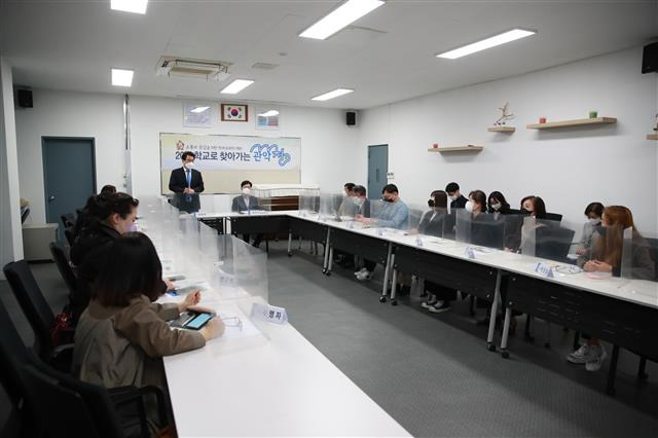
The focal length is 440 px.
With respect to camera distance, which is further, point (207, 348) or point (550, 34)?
point (550, 34)

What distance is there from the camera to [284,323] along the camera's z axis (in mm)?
2123

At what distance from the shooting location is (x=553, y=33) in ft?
14.2

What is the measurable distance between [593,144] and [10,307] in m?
6.64

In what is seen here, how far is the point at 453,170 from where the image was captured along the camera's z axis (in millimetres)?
7383

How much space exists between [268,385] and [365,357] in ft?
6.50

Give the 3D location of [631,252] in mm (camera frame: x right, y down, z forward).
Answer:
(2100, 232, 3062)

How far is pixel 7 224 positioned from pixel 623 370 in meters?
6.67

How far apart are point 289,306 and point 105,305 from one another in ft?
10.2

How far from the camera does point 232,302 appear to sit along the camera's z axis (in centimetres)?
248

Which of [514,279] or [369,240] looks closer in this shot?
[514,279]

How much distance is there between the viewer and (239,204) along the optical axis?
7.53m

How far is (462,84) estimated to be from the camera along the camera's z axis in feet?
22.9

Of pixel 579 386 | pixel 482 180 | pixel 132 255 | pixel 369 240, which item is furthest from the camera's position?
pixel 482 180

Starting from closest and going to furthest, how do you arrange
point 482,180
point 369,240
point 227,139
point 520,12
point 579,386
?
point 579,386 → point 520,12 → point 369,240 → point 482,180 → point 227,139

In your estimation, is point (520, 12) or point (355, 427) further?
point (520, 12)

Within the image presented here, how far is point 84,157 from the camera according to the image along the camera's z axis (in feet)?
26.0

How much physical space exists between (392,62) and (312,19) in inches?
72.6

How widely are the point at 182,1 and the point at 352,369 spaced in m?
3.17

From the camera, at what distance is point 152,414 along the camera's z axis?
1.64 m

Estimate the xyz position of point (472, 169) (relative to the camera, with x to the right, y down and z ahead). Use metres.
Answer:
(2.27, -0.79, 6.99)

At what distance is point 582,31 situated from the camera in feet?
14.0

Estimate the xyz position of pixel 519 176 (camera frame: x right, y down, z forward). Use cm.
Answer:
(268, -60, 620)
